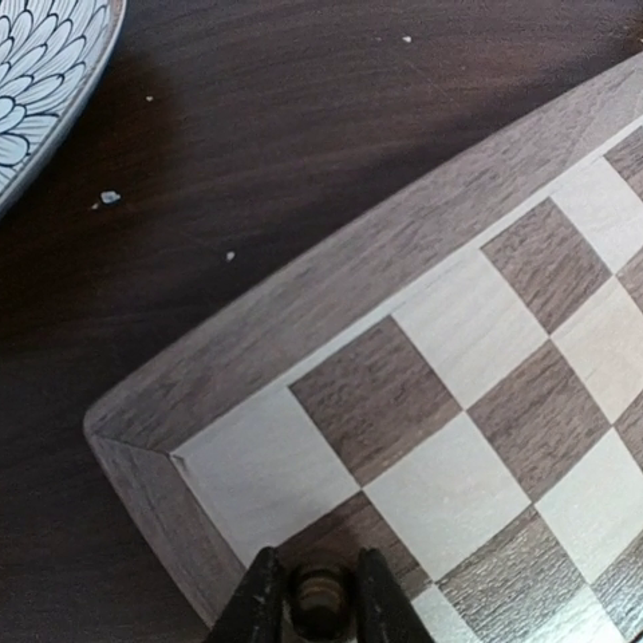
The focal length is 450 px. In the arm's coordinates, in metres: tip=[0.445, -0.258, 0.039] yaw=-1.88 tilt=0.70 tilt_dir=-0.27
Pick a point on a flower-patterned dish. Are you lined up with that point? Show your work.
Flower-patterned dish: pixel (23, 63)
Spot straight below the gripper: (321, 568)
Gap right in the picture ~ -0.146 m
Gap up in the picture ~ 0.195 m
Picture right, in the arm's axes = (cos(yaw), sin(yaw)) = (cos(-1.88), sin(-1.88)) = (-0.304, -0.953)
Picture up, in the arm's axes = (-sin(yaw), cos(yaw)) = (0.953, -0.304)
Move = gap right * picture right + gap up * picture up = -0.146 * (-0.304, -0.953) + 0.195 * (0.953, -0.304) = (0.230, 0.080) m
Goal = tip + move = (0.445, -0.258) + (0.230, 0.080) = (0.675, -0.178) m
Length of the move = sqrt(0.230**2 + 0.080**2) = 0.244 m
Lined up (within 0.02 m)? 0.244 >= 0.02, so no
